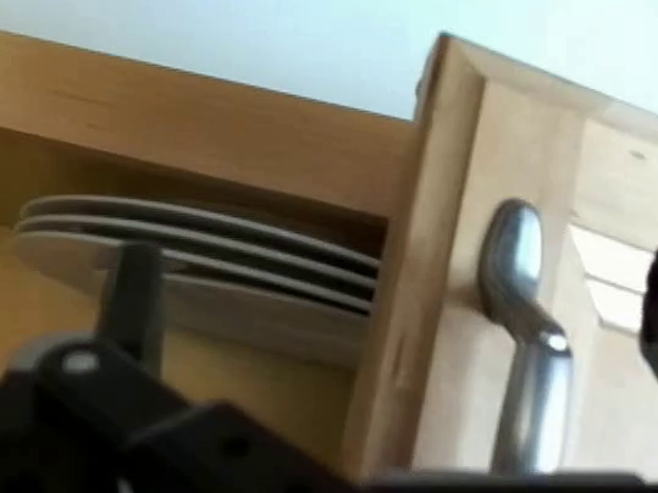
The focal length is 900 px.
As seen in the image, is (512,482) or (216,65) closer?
(512,482)

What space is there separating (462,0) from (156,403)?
676 mm

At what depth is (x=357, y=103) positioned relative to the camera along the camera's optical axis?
71.5cm

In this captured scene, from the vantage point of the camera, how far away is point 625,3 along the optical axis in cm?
73.7

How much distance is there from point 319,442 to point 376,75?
30.4 cm

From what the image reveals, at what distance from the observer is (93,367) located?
4.44 inches

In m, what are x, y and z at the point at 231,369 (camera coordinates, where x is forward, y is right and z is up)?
(0.578, -0.064, -0.079)

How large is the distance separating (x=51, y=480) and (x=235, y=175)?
235 millimetres

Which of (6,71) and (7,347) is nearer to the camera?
(6,71)

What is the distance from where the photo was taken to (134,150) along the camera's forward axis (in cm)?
34.4

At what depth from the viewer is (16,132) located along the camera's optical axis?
35.0cm

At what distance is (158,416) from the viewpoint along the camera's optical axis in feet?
0.329

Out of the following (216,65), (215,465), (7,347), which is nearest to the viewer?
(215,465)

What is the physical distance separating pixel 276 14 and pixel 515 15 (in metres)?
0.193

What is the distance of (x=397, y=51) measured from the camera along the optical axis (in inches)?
28.45

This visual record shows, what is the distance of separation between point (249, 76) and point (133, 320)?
60.7cm

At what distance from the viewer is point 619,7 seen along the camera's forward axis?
0.736 metres

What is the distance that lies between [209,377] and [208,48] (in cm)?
28.3

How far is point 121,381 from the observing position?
0.111 meters

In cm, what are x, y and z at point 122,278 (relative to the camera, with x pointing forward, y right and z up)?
(13.9, -3.3, -0.5)

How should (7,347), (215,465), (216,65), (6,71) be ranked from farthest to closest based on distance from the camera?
(216,65) > (7,347) > (6,71) > (215,465)

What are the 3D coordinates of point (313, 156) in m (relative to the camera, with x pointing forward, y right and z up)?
(0.342, -0.006, 0.034)
